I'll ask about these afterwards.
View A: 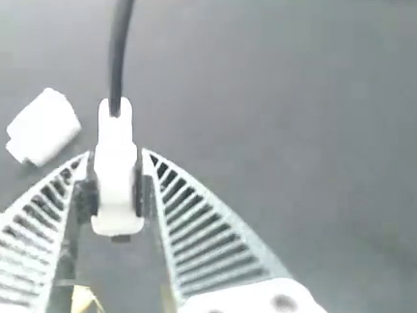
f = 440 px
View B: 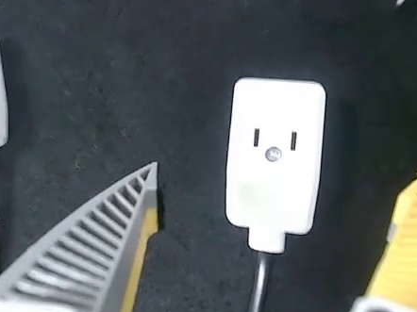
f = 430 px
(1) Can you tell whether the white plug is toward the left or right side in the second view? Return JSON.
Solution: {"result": "right"}
